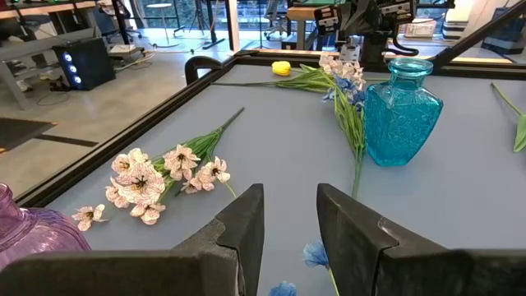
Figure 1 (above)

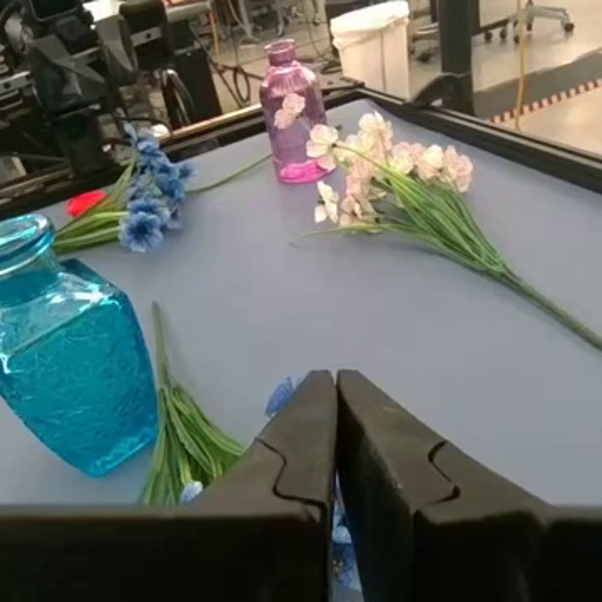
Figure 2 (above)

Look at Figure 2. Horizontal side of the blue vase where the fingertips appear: right
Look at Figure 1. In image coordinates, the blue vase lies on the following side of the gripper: right.
